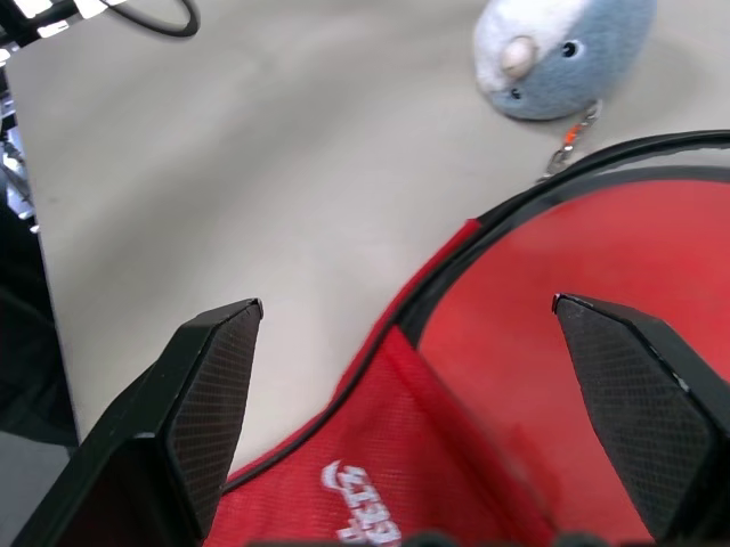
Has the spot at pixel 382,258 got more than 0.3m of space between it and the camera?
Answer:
No
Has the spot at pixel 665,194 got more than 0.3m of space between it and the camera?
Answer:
No
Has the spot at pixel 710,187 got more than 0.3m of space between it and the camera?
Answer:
No
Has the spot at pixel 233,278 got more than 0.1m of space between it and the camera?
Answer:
Yes
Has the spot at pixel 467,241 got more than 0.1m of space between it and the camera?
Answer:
Yes
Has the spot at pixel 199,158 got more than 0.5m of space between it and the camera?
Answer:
No
